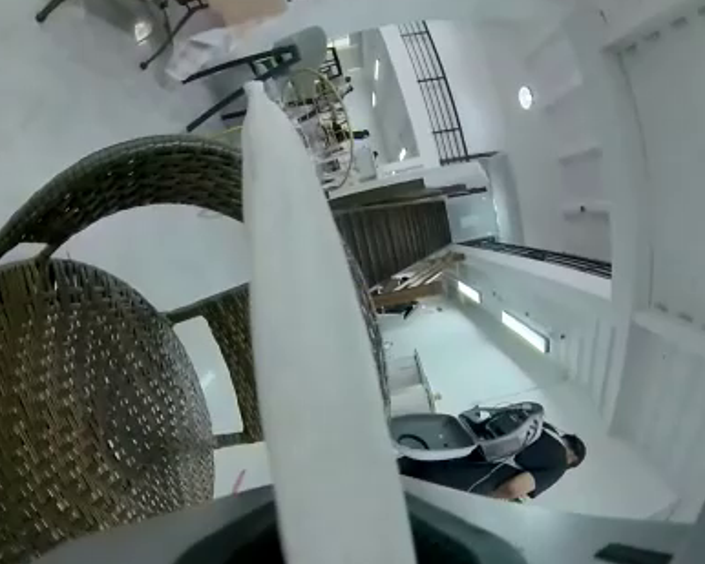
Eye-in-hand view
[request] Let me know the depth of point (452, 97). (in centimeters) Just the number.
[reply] 548.9
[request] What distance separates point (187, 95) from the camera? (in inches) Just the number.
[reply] 44.7
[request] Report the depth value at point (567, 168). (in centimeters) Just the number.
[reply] 482.6
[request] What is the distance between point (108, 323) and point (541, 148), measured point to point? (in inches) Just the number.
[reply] 282.9
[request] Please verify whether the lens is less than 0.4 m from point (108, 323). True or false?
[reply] true
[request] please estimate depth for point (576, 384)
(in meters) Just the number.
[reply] 2.396
